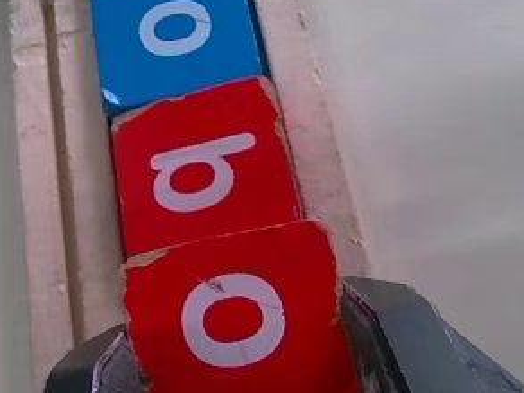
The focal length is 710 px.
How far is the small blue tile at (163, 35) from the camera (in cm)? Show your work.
Real span ≈ 3.0 cm
Edge pixels: (98, 51), (250, 15)
Apparent span = √((250 − 98)² + (51 − 15)²) = 156 px
Depth = focal length × real span / apparent span = 710 × 3.0 / 156 = 13.7 cm
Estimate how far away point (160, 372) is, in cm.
9.7
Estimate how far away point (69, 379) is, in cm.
8.3
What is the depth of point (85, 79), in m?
0.140
